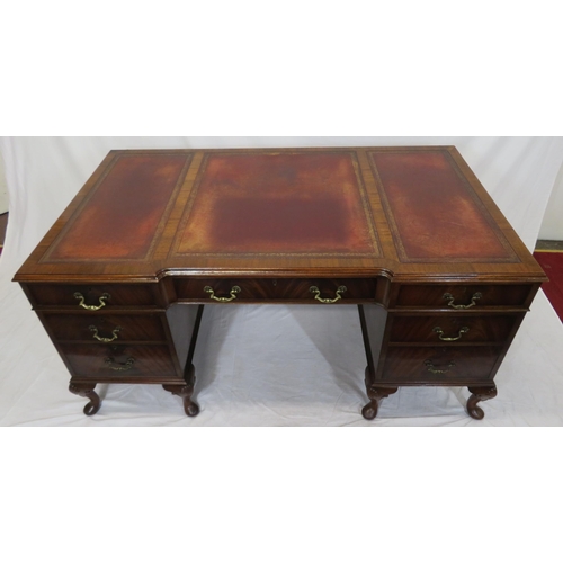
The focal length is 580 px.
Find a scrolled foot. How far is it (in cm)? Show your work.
Position in the image: (374, 395)
Edges: (368, 366), (371, 419)
Span in pixels = √((371 − 368)² + (419 − 366)²) = 53 px
True span ≈ 17.5 cm
Distance = focal length × true span ÷ span in pixels = 580 × 17.5 ÷ 53 = 191.5 cm
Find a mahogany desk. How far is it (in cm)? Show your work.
Position in the image: (280, 255)
Edges: (24, 264), (542, 273)
Span in pixels = √((542 − 24)² + (273 − 264)²) = 518 px
True span ≈ 154.9 cm
Distance = focal length × true span ÷ span in pixels = 580 × 154.9 ÷ 518 = 173.4 cm
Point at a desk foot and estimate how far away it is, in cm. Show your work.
Position in the image: (186, 392)
Edges: (187, 369), (190, 416)
Span in pixels = √((190 − 187)² + (416 − 369)²) = 47 px
True span ≈ 15.5 cm
Distance = focal length × true span ÷ span in pixels = 580 × 15.5 ÷ 47 = 191.3 cm
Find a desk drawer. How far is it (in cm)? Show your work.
Position in the image: (278, 289)
Edges: (177, 289), (375, 289)
Span in pixels = 375 − 177 = 198 px
True span ≈ 56.8 cm
Distance = focal length × true span ÷ span in pixels = 580 × 56.8 ÷ 198 = 166.4 cm
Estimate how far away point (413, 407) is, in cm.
202.4
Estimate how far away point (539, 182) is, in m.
2.370
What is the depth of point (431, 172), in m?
1.966
